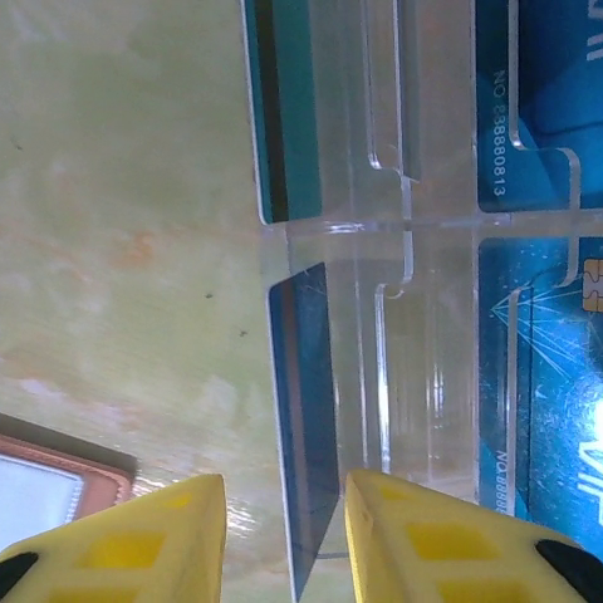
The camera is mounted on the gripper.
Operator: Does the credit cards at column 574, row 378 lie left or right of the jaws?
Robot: right
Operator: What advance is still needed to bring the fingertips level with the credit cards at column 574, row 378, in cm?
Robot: 2.1 centimetres
